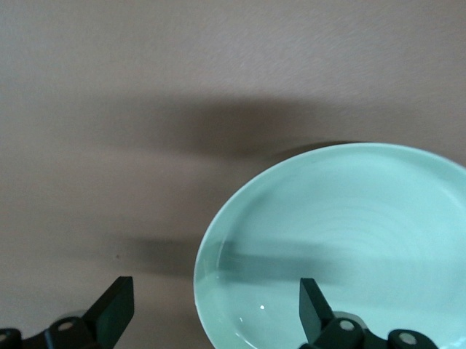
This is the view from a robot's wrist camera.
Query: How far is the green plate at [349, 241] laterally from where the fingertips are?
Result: Right by 8.2cm.
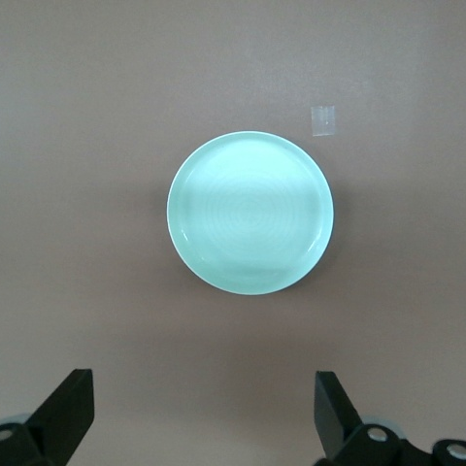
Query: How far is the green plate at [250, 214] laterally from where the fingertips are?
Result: Right by 3.5cm.
